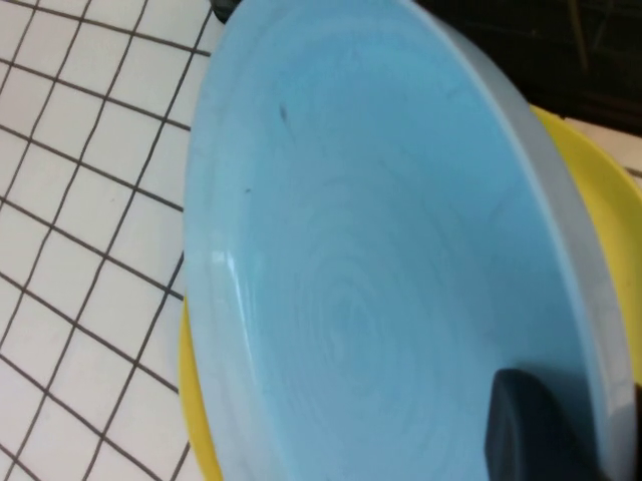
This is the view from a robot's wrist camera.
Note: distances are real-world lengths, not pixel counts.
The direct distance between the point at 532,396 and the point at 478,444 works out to 2 inches.
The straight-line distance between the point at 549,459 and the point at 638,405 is 1 inch.
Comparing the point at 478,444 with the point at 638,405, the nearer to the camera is the point at 638,405.
